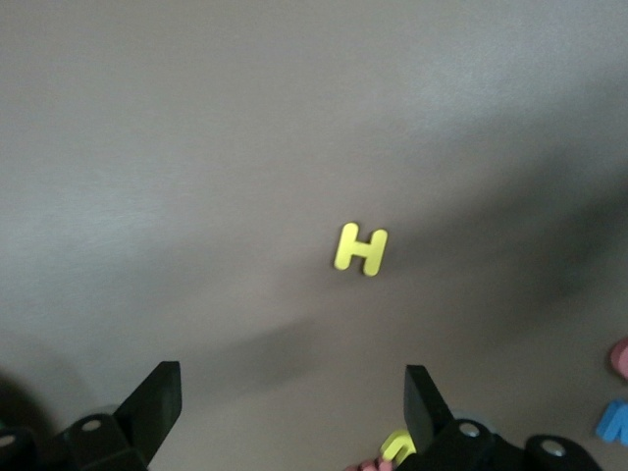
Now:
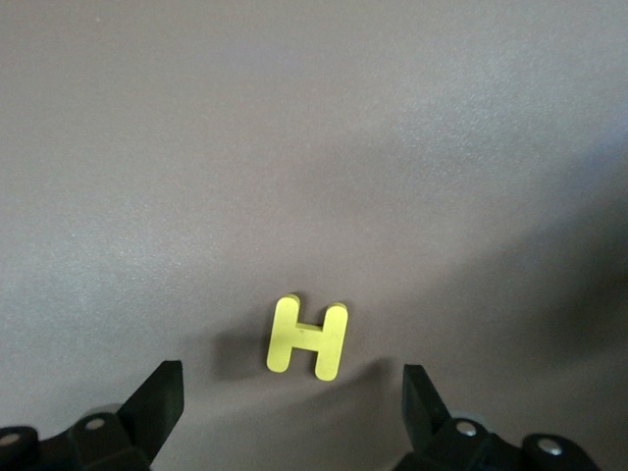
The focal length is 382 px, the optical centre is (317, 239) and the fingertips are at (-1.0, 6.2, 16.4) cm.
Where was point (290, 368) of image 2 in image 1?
[350, 267]
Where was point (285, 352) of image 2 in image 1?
[347, 257]
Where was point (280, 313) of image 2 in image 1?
[344, 234]
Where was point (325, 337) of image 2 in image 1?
[372, 248]
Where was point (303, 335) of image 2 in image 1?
[359, 247]
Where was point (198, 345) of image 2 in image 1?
[290, 254]
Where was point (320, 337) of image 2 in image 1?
[369, 248]
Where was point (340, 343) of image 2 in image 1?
[381, 253]
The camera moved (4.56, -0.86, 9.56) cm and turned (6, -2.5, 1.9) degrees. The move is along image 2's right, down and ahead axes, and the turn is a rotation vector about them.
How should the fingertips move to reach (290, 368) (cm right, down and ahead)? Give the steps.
Same point in image 1: (350, 267)
Lens distortion: small
With the camera's turn undone = (350, 267) rotated by (-6, 2.5, -1.9) degrees = (369, 306)
Disparity in x = 369 - 290 = 79 px
Pixels from centre = 369 - 317 = 52 px
Depth = (focal length · move right - pixels from centre · move ahead) / disparity = (382 · 4.56 - 52 · 9.56) / 79 = (1741.92 - 497.12) / 79 = 1244.8 / 79 = 15.8 cm
Right of the camera = (x - centre x) · depth / focal length = (290 - 317) · 15.8 / 382 = -1.1 cm
Down from the camera = (y - centre y) · depth / focal length = (368 - 239) · 15.8 / 382 = 5.3 cm
Offset = (right, down, depth) - fingertips = (-1.1, 5.3, 15.8) - (-1.0, 6.2, 16.4) = (-0.1, -0.9, -0.6) cm
Between the fingers? yes
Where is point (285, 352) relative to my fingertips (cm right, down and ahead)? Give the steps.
Same point in image 1: (347, 257)
Lens distortion: small
With the camera's turn undone = (347, 257) rotated by (-6, 2.5, -1.9) degrees = (366, 296)
Disparity in x = 366 - 285 = 81 px
Pixels from centre = 366 - 317 = 49 px
Depth = (focal length · move right - pixels from centre · move ahead) / disparity = (382 · 4.56 - 49 · 9.56) / 81 = (1741.92 - 468.44) / 81 = 1273.48 / 81 = 15.7 cm
Right of the camera = (x - centre x) · depth / focal length = (285 - 317) · 15.7 / 382 = -1.3 cm
Down from the camera = (y - centre y) · depth / focal length = (352 - 239) · 15.7 / 382 = 4.6 cm
Offset = (right, down, depth) - fingertips = (-1.3, 4.6, 15.7) - (-1.0, 6.2, 16.4) = (-0.3, -1.6, -0.7) cm
Between the fingers? maybe
